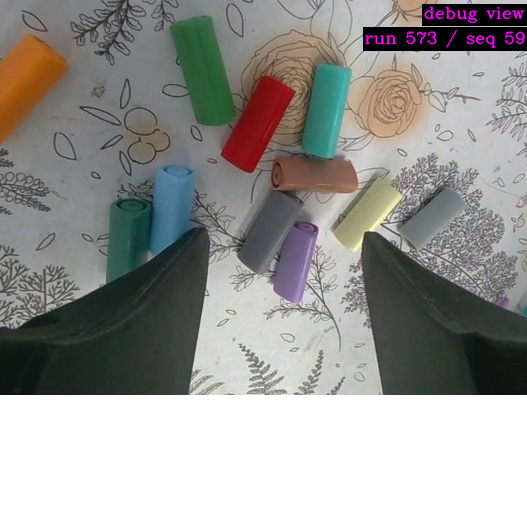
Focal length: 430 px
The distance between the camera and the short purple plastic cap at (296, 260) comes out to 162 millimeters.
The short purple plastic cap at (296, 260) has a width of 12 millimeters.
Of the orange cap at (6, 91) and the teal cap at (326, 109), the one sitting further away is the teal cap.
